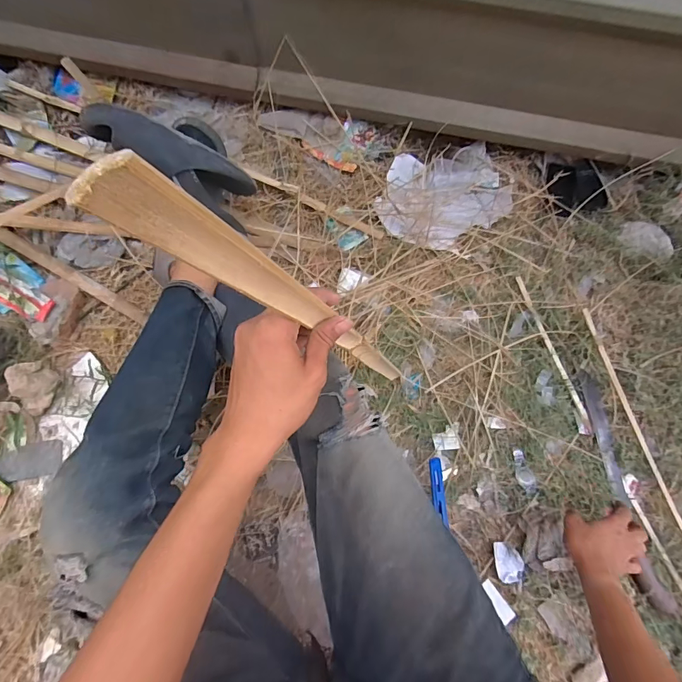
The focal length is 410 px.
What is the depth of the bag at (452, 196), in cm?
89.3
